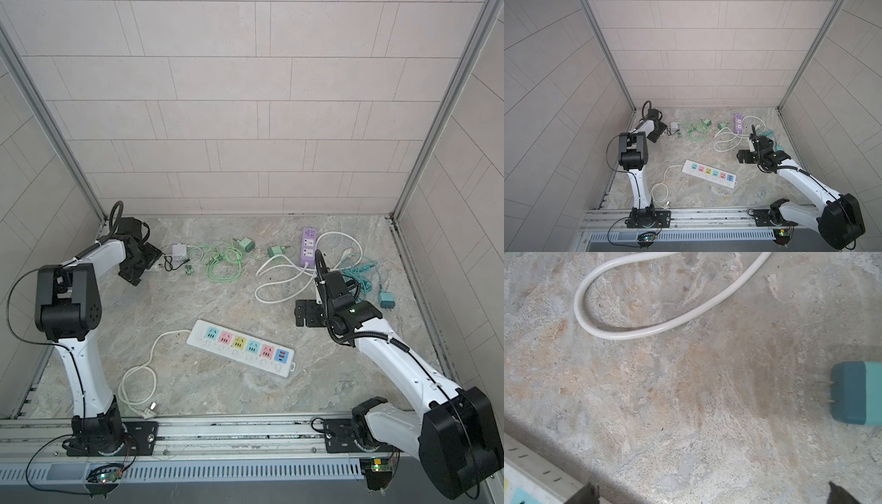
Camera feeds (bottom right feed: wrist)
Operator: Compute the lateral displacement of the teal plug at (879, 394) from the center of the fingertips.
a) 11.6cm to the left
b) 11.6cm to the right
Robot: b
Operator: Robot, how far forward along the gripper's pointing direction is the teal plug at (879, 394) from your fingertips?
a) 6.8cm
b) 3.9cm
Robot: a
